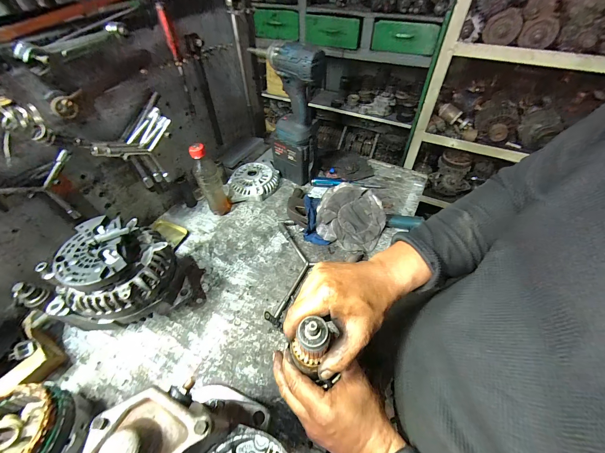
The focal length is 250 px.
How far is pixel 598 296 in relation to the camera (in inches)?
6.44

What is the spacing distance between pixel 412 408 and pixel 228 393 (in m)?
0.20

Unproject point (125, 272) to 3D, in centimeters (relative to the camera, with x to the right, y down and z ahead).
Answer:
(-25.4, 6.7, 36.5)

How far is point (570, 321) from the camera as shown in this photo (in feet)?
0.58

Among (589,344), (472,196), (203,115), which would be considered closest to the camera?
(589,344)

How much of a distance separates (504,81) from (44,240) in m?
1.60

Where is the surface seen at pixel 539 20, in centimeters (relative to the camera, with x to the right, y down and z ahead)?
(71.7, -62.4, 77.1)

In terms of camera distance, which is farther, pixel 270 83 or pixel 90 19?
pixel 270 83

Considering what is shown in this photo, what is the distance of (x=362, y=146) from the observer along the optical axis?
5.177ft

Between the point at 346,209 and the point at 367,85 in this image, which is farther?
the point at 367,85

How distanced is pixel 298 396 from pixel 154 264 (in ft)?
0.95

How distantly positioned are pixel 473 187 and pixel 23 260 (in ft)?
5.19

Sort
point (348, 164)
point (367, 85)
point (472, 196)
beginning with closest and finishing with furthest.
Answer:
point (472, 196) < point (348, 164) < point (367, 85)

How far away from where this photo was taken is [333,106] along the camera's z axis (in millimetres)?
1420

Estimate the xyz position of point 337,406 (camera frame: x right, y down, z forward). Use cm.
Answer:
(3.8, 19.4, 27.4)

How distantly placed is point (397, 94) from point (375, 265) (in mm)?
1340

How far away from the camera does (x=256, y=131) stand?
83.8 cm

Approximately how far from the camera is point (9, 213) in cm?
41.2

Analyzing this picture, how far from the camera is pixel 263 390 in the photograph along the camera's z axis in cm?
41.3

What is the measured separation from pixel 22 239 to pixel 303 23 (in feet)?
4.37

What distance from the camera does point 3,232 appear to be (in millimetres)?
413

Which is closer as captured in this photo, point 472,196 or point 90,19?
point 472,196

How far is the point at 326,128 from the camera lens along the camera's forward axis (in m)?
1.63
